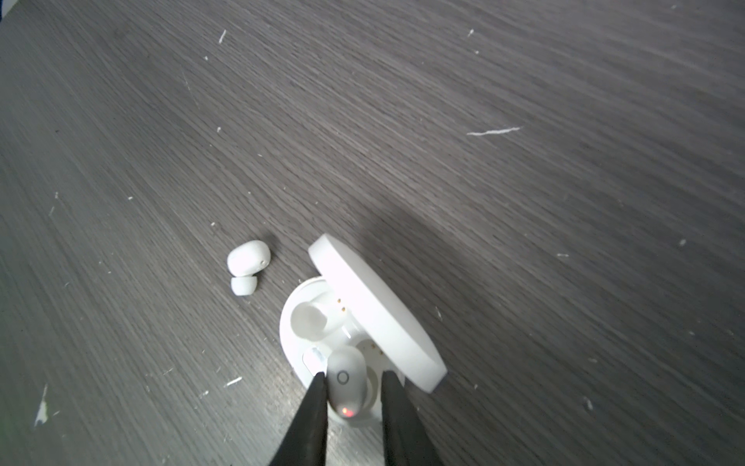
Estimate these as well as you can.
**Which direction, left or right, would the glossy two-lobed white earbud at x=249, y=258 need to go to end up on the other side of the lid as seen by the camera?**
Right

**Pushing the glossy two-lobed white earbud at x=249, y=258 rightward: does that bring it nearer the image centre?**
Yes

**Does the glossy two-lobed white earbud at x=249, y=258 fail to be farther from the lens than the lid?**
No

